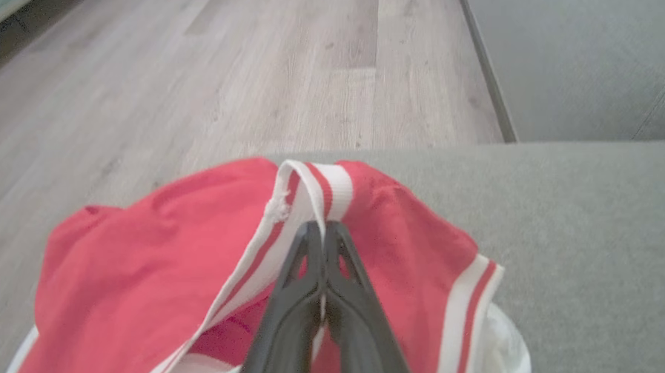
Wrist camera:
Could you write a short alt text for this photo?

A dark gripper holds red fabric with white striped trim over a grey surface.

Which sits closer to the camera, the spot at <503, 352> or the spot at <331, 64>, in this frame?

spot at <503, 352>

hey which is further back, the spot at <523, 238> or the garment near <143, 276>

spot at <523, 238>

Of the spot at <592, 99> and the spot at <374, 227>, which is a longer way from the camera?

spot at <592, 99>

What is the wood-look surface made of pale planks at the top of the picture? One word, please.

Floor

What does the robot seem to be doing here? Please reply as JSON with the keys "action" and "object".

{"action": "gripping or lifting", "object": "red and white striped fabric"}

